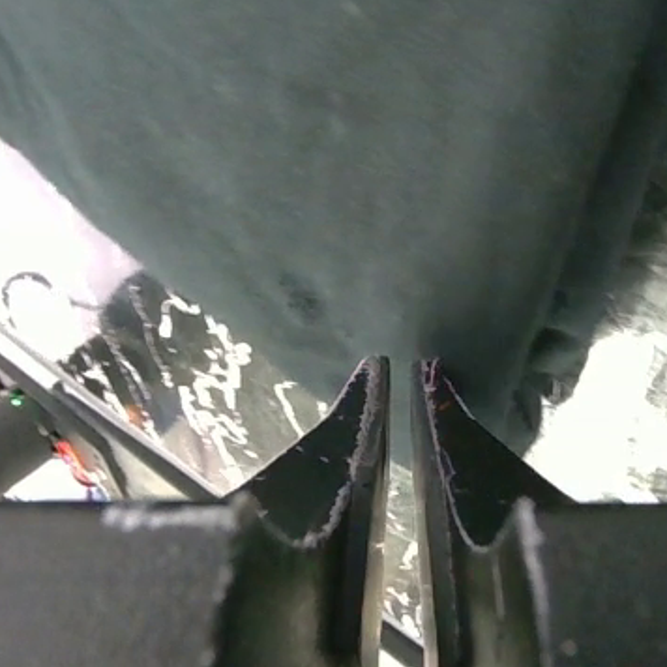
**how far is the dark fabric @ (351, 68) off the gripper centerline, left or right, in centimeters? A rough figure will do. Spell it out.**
left by one centimetre

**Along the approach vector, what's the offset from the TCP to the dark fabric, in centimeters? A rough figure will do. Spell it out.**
four centimetres

